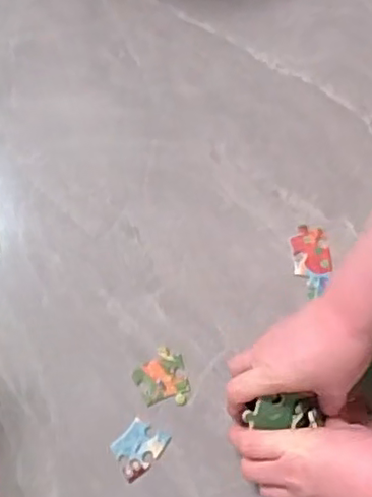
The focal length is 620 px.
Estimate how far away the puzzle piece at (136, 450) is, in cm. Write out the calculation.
Endpoints: (167, 434), (125, 479)
Actual size: about 5.2 cm
Size in pixels = sqrt((167 - 125)^2 + (479 - 434)^2) = 62 px
Depth = focal length * actual size / size in pixels = 620 * 5.2 / 62 = 52.0 cm
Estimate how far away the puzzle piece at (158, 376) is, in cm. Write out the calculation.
Endpoints: (132, 379), (188, 379)
Actual size: about 4.9 cm
Size in pixels = 188 - 132 = 56 px
Depth = focal length * actual size / size in pixels = 620 * 4.9 / 56 = 54.2 cm
